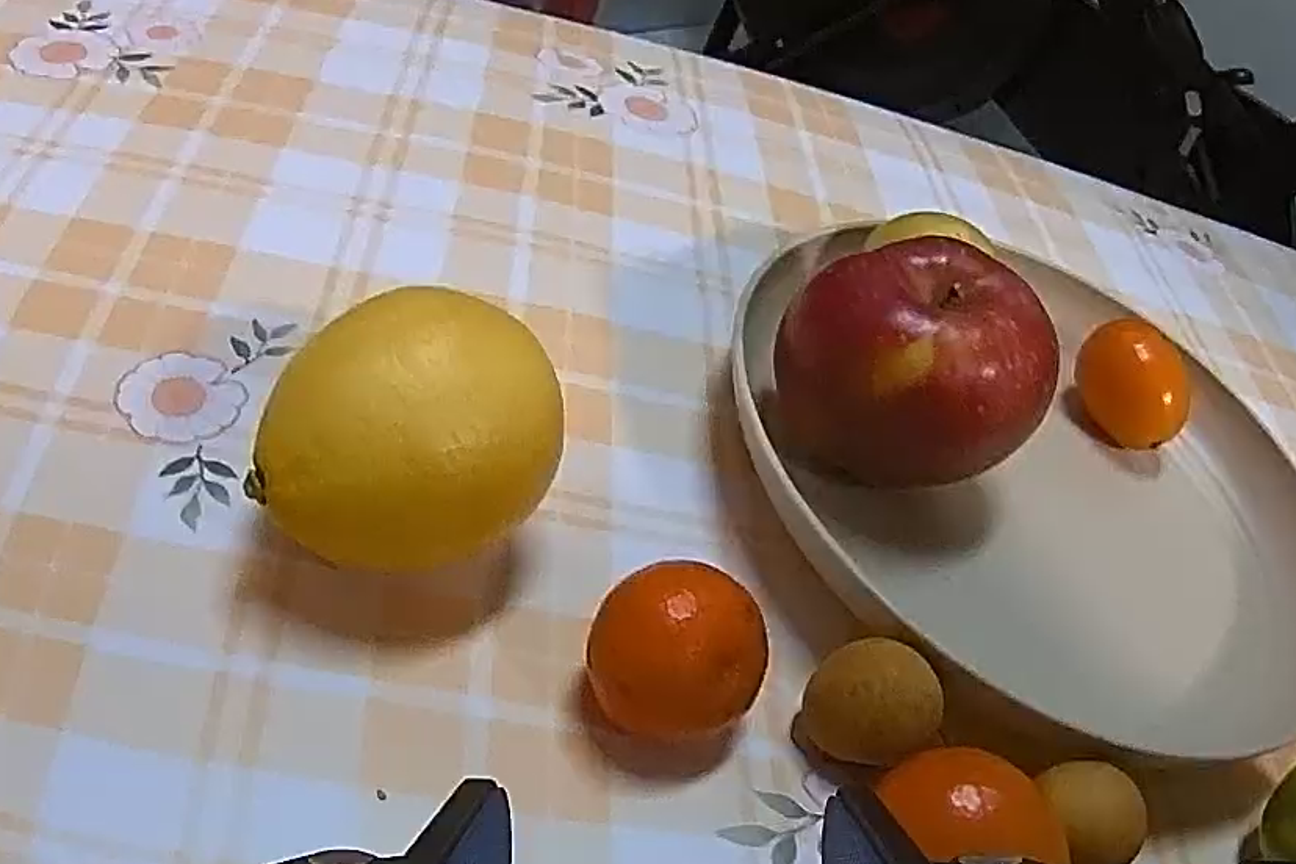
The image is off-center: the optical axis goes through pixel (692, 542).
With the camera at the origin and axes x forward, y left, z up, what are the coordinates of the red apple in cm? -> (26.2, -5.9, 3.7)
